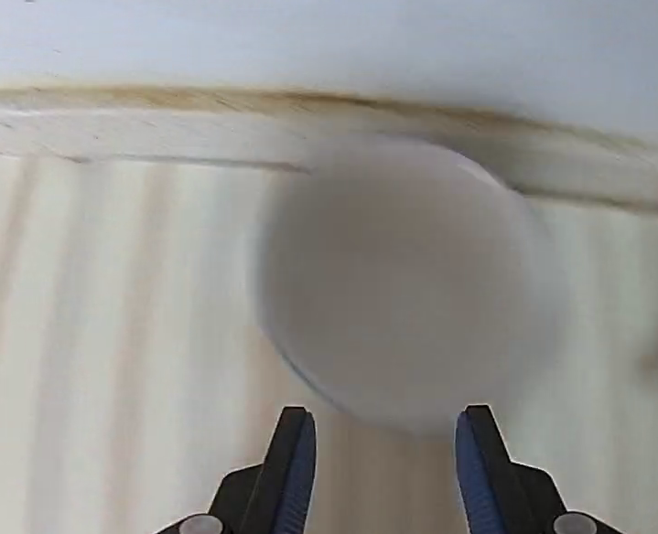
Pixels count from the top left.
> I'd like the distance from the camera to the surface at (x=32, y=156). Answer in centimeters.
27.9cm
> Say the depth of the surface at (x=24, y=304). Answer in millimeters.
252mm
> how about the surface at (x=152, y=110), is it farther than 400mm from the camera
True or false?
false
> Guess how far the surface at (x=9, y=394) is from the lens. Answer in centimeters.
23.5cm
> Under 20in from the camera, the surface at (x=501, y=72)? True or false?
true
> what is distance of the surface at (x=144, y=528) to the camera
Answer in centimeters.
22.0cm
